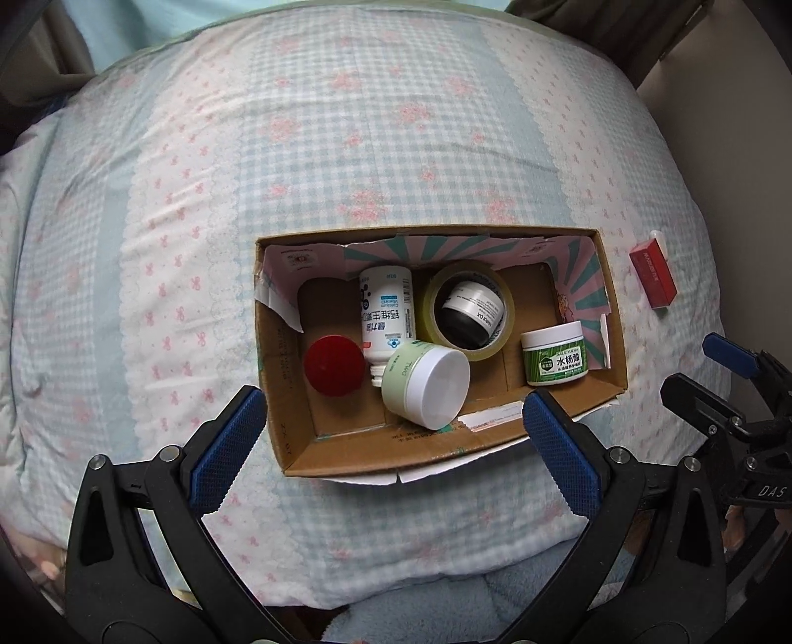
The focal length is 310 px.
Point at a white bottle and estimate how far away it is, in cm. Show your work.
Position in the image: (386, 287)
Edge pixels: (362, 327), (414, 324)
Size in pixels = sqrt((414 - 362)**2 + (327 - 324)**2) = 52 px
Physical size ~ 4.6 cm
Depth = focal length * physical size / size in pixels = 310 * 4.6 / 52 = 27.4 cm
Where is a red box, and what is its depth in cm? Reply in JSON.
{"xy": [647, 258], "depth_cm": 34.4}
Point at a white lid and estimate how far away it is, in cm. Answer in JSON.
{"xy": [568, 332], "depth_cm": 26.3}
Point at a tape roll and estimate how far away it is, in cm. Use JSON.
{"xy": [430, 300], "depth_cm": 28.0}
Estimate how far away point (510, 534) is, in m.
0.278
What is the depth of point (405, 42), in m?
0.373
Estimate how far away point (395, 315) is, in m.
0.263
